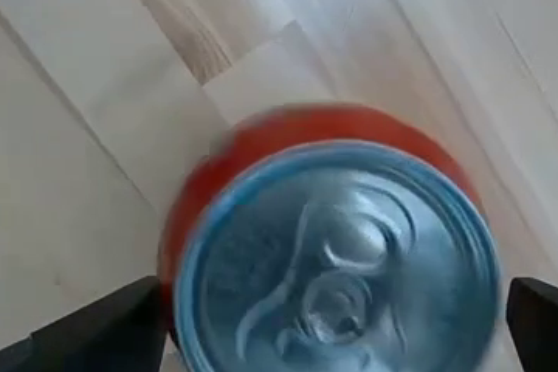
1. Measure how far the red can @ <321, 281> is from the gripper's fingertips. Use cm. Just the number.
1.4
